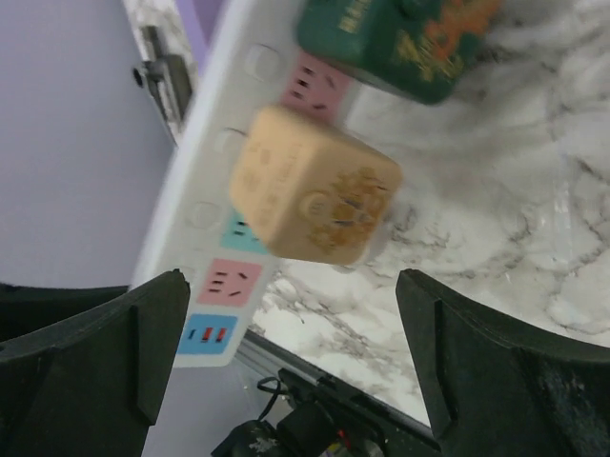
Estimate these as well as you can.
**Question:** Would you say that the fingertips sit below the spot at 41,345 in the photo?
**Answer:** No.

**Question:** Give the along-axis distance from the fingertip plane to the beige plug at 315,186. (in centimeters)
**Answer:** The beige plug at 315,186: 3.4 centimeters.

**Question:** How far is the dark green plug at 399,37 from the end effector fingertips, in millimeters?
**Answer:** It measures 99 millimeters.

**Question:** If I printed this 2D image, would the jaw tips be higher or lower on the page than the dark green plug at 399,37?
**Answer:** In the 2D image, the jaw tips appear lower than the dark green plug at 399,37.

